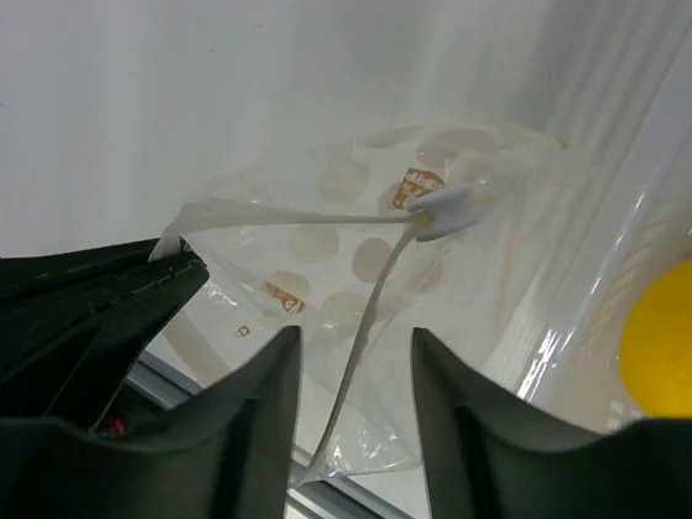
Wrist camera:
Work out whether pixel (641, 71) or pixel (603, 289) is the more distant one.
Pixel (641, 71).
what's the real distance pixel (480, 148) to pixel (214, 100)
Roughly is fine.
Around 20 cm.
Which is further into the scene, pixel (480, 148) or pixel (214, 100)?
Pixel (214, 100).
Estimate how far from the lens pixel (552, 166) is. Roughly is fine.
Around 26 cm.
Could you estimate how far pixel (34, 416) is from the camera? Roughly is fine.
Around 12 cm.
What's the depth of pixel (92, 152) in this frame? Roughly is fine.
Around 43 cm.
